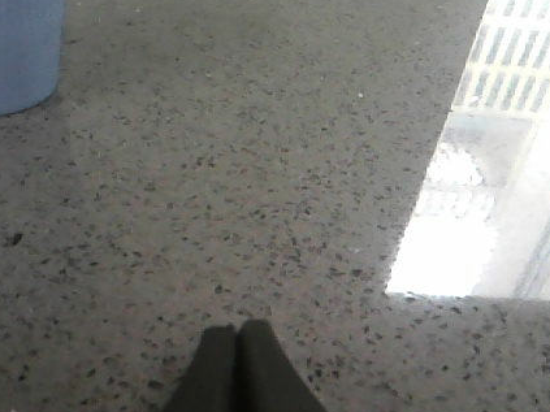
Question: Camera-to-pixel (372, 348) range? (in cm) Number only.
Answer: 17.0

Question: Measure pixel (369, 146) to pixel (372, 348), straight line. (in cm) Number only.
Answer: 10.3

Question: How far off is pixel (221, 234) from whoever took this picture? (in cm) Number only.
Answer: 19.7

